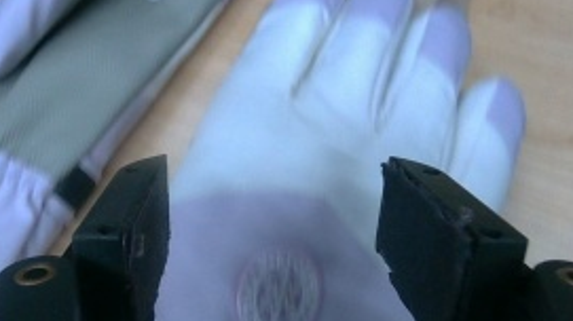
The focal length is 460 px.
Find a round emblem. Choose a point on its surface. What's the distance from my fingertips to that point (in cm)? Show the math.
Where the fingertips would meet: pixel (266, 199), depth: about 11.2 cm
Round emblem: pixel (280, 298), depth: about 13.3 cm
Forward = object depth - fingertip depth = 13.3 - 11.2 = 2.1 cm
Right of the fingertips: about 0.6 cm
Down from the fingertips: about 3.0 cm
Distance = sqrt(forward^2 + right^2 + down^2) = sqrt(2.1^2 + 0.6^2 + 3.0^2) = 3.7 cm
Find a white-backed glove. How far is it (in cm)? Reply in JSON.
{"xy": [343, 131], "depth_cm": 14.8}
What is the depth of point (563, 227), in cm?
17.8
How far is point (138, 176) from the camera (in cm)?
9.2
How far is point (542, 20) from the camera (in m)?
0.218
